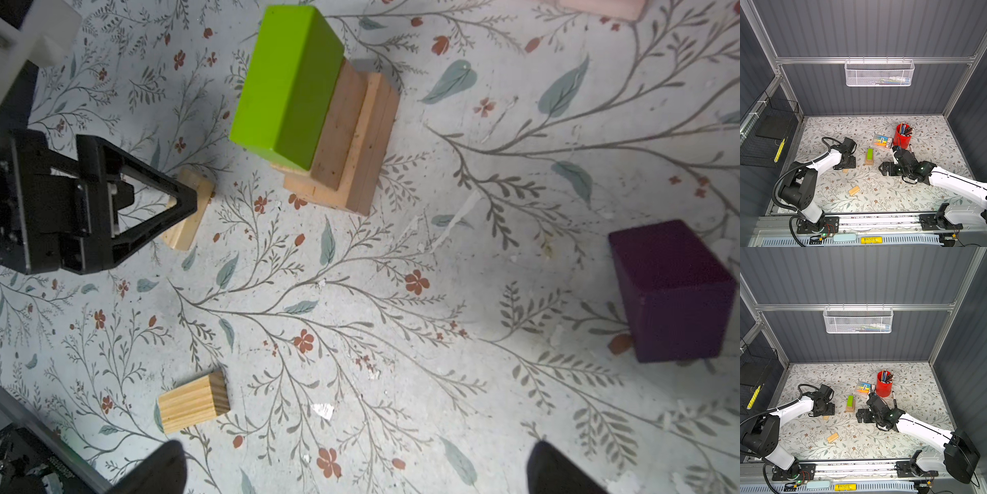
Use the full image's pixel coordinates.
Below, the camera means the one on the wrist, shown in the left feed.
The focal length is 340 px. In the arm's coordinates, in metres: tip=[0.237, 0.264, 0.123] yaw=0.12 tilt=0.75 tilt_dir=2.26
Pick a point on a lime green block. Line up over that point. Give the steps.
Lime green block: pixel (285, 82)
Spot straight below the gripper: (443, 386)
Gap right in the image: about -0.043 m
Gap up in the image: about 0.131 m
Image right, in the arm's axes = (cos(yaw), sin(yaw)) = (cos(0.12), sin(0.12)) = (0.993, 0.120)
Image up, in the arm's axes = (-sin(yaw), cos(yaw)) = (-0.120, 0.993)
Move = gap right * image right + gap up * image up = -0.043 * (0.993, 0.120) + 0.131 * (-0.120, 0.993) = (-0.058, 0.125) m
Goal = tip + move = (0.237, 0.264) + (-0.058, 0.125) = (0.179, 0.389) m
Distance to move = sqrt((-0.058)^2 + 0.125^2) = 0.138 m
Lined up already (within 0.02 m)? 0.138 >= 0.02, so no
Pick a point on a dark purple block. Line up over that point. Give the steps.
Dark purple block: pixel (670, 288)
Spot straight below the gripper: (443, 386)
Gap right in the image: about 0.096 m
Gap up in the image: about 0.046 m
Image right, in the arm's axes = (cos(yaw), sin(yaw)) = (cos(0.12), sin(0.12)) = (0.993, 0.120)
Image up, in the arm's axes = (-sin(yaw), cos(yaw)) = (-0.120, 0.993)
Move = gap right * image right + gap up * image up = 0.096 * (0.993, 0.120) + 0.046 * (-0.120, 0.993) = (0.090, 0.057) m
Goal = tip + move = (0.237, 0.264) + (0.090, 0.057) = (0.327, 0.321) m
Distance to move = sqrt(0.090^2 + 0.057^2) = 0.107 m
Lined up already (within 0.02 m)? 0.107 >= 0.02, so no
